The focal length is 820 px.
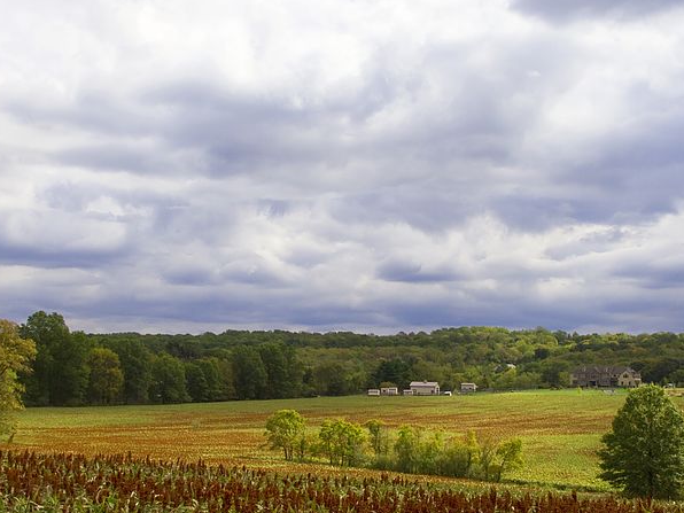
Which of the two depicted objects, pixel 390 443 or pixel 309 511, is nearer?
pixel 309 511

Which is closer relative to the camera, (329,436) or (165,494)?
(165,494)

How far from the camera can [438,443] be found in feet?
130

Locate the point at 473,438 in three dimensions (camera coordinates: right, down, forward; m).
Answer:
(6.47, 8.98, 39.85)

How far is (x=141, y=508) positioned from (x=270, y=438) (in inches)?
1359

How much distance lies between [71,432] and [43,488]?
58.8 metres

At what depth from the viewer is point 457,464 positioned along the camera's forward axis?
37.9 metres

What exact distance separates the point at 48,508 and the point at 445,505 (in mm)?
7172

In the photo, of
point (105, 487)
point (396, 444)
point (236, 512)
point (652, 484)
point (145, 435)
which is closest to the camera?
point (236, 512)

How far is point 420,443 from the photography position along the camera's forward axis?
39.6 m

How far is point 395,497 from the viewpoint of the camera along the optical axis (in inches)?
685

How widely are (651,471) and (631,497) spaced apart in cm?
318

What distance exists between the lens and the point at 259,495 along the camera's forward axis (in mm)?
17187

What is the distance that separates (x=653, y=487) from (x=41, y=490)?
25915 mm

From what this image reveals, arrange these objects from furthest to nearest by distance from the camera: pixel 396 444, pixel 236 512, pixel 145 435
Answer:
pixel 145 435, pixel 396 444, pixel 236 512

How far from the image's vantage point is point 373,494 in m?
18.2

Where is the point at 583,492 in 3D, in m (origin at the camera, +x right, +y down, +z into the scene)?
(9.41, 9.22, 31.23)

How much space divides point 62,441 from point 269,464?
1985 cm

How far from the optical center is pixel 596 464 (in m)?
52.5

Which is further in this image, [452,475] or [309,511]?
[452,475]

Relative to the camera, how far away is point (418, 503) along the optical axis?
1621 cm

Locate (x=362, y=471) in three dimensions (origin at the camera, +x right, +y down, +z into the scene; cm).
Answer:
(77, 809, 3082)

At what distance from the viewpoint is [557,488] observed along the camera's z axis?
113 feet
